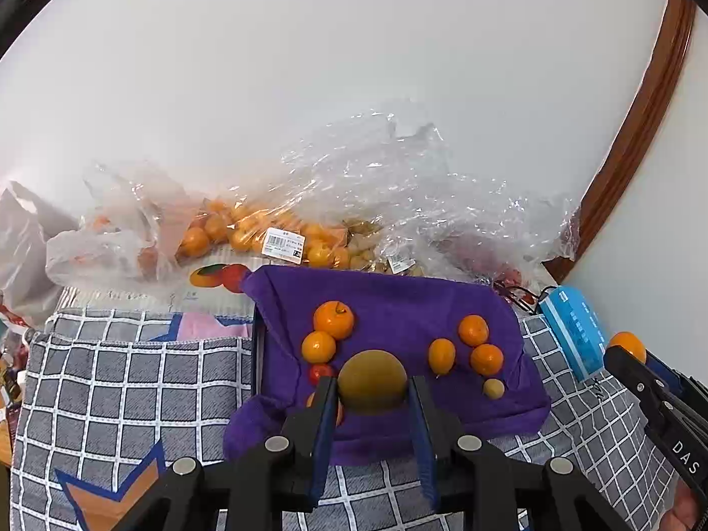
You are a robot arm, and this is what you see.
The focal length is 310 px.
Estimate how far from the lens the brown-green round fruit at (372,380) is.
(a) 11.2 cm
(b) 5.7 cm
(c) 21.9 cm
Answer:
a
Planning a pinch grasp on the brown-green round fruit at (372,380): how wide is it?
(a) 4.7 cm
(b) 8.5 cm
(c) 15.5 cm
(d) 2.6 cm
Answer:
d
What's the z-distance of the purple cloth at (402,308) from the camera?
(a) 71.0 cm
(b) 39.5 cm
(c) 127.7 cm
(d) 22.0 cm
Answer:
b
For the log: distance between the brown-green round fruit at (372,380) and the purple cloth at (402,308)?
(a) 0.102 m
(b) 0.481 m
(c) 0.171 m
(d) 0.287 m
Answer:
d
